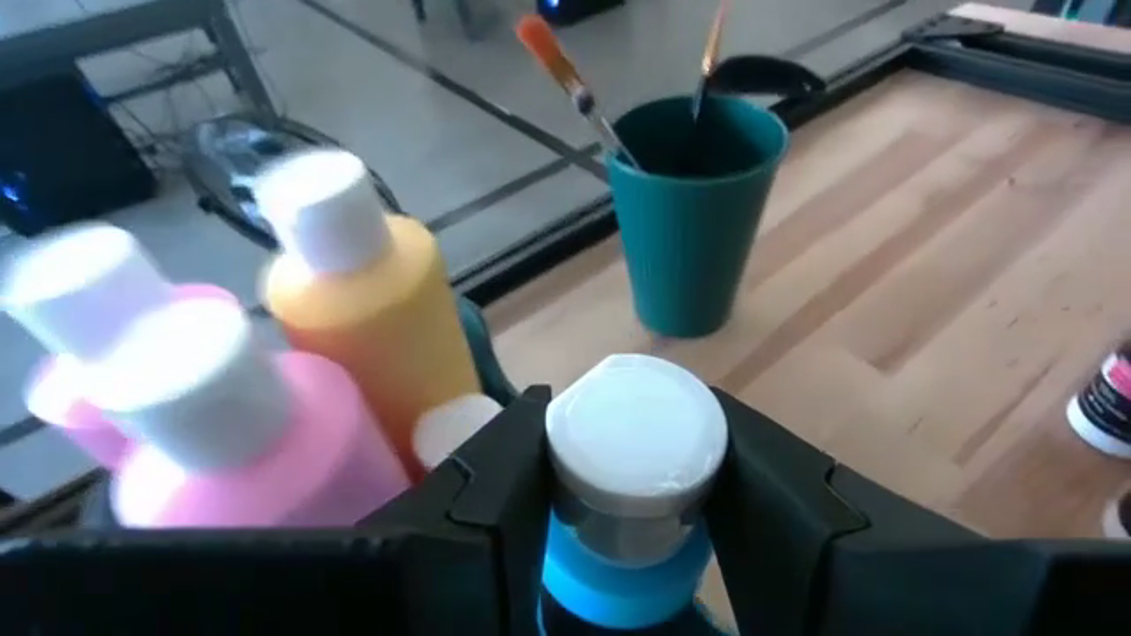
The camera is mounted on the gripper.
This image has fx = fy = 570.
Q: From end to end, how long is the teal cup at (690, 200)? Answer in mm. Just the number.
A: 118
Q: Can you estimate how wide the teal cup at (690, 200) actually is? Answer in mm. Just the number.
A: 67
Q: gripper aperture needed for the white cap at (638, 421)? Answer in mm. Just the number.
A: 26
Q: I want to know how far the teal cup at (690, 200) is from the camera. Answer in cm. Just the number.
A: 23.5
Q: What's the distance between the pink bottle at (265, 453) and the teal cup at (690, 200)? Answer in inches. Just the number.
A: 7.2
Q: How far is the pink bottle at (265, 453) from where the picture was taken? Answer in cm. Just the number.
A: 11.1
